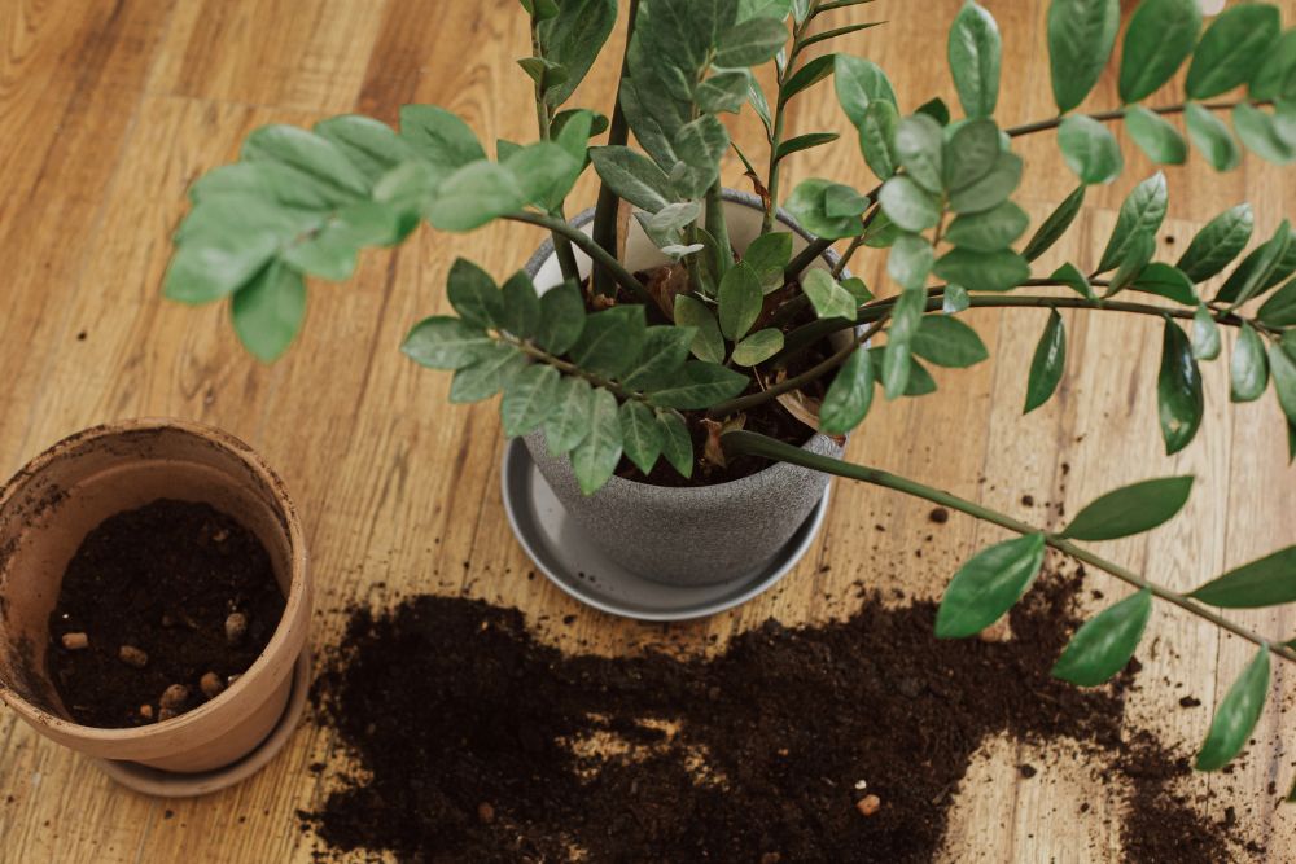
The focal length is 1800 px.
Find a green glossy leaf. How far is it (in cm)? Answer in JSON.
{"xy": [1178, 390], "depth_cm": 96.8}
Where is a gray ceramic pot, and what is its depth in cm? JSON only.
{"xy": [692, 512], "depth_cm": 109.6}
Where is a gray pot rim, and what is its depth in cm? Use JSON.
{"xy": [739, 482], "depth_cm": 108.7}
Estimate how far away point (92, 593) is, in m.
1.25
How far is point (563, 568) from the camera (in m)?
1.33
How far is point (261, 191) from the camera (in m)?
0.79
